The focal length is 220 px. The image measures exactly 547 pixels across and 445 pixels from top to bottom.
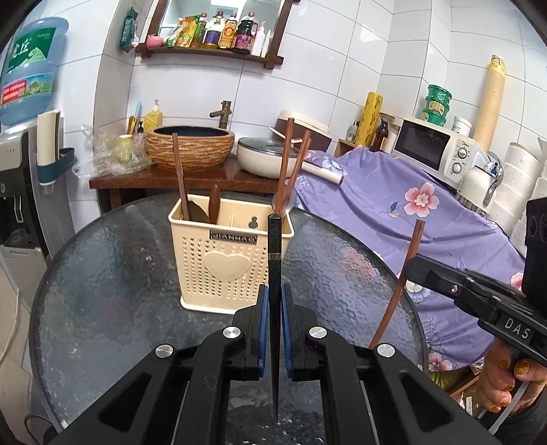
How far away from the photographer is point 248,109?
1086mm

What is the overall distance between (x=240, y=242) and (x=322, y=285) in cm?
23.8

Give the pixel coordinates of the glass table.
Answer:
(109, 286)

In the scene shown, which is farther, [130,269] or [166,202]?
[166,202]

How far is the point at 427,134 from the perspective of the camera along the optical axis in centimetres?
80.7

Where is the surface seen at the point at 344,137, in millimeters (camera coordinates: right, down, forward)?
(471, -572, 1332)

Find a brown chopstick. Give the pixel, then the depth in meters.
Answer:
[401, 282], 0.141 meters

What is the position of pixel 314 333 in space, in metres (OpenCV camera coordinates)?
(0.015, 0.042, 0.074)

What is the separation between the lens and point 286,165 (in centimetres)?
25.1

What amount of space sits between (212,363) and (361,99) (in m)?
1.558

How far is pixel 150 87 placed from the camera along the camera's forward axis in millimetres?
850

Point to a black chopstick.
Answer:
(274,265)

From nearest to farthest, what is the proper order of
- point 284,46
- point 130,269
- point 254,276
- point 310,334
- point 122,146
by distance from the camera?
point 310,334 → point 254,276 → point 130,269 → point 122,146 → point 284,46

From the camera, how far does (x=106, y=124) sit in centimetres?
66.1

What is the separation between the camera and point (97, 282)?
0.916 feet

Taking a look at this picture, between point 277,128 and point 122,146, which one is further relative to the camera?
point 277,128

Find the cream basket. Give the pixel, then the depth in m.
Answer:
(225, 265), 0.256 m

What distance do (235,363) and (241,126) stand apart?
1.220 m

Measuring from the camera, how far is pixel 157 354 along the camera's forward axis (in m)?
0.060

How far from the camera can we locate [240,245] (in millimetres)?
244

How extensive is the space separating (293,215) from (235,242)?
42.6 cm
